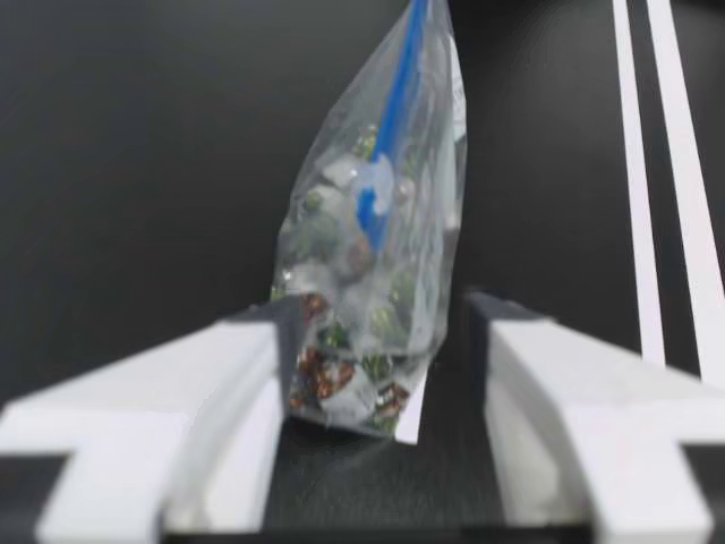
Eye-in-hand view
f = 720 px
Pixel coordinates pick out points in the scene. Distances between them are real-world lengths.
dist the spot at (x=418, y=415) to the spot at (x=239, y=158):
16.8 centimeters.
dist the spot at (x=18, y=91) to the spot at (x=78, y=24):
6.7 centimeters.
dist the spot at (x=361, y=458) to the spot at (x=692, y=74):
36.8 centimeters.
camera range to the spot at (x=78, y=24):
43.1 centimeters.
